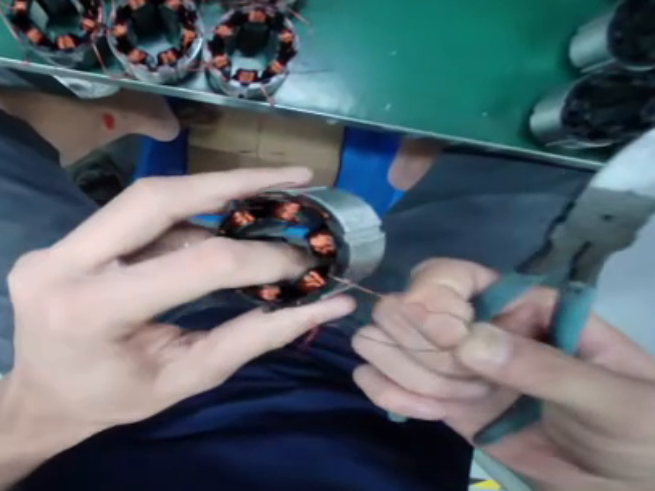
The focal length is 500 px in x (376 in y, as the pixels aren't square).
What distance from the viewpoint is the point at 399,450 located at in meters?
0.318

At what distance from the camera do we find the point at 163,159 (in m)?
0.978

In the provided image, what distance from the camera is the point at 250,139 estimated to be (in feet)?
3.489

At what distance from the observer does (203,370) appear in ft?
0.560

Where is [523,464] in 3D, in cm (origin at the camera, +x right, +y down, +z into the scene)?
(8.3, 12.6, 22.7)

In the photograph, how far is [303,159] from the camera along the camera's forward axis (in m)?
1.076

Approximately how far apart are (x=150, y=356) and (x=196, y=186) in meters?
0.078

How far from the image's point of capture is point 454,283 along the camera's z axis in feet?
0.590

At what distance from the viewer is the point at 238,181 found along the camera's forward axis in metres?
0.167

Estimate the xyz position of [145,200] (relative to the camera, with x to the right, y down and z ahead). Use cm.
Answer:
(-5.7, -2.0, 15.7)

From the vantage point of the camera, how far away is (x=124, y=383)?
0.160 m

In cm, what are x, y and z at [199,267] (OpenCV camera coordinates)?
(-3.8, 0.8, 14.9)

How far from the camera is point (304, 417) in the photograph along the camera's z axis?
0.324m

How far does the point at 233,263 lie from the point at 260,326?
39 millimetres
